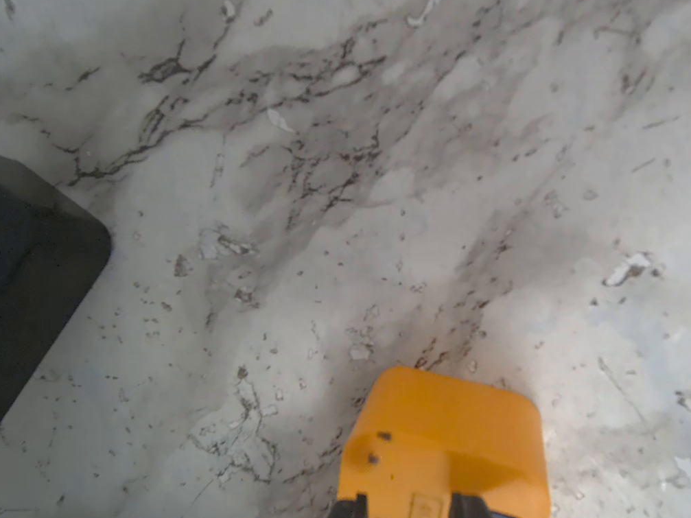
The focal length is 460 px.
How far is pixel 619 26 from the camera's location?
0.100m

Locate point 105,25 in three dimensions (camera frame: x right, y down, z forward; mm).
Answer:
(-67, -62, 140)

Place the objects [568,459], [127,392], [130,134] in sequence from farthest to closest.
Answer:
[127,392]
[130,134]
[568,459]

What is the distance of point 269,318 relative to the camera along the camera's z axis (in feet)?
0.471

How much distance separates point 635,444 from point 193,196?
141mm

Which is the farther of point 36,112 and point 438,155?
point 36,112

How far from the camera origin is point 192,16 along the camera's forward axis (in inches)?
5.17

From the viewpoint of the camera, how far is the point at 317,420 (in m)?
0.146

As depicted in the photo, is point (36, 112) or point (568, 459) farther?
point (36, 112)

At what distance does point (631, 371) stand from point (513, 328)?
3.2cm

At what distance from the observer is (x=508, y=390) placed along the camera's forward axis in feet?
0.409

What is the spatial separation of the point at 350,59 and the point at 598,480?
0.127 meters

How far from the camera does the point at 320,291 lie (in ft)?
0.448

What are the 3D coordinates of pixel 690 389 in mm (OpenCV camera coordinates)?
(90, 31, 110)

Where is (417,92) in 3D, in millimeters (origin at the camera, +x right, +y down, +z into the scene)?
(19, -39, 117)

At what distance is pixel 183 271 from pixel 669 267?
13.7 cm

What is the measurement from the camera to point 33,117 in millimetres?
154

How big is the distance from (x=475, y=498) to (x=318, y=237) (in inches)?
2.94

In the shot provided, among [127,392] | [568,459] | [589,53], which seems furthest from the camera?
[127,392]

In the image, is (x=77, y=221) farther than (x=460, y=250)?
Yes

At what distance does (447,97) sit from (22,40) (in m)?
0.128

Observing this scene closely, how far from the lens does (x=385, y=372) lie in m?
0.132

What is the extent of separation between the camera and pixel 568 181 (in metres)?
0.109
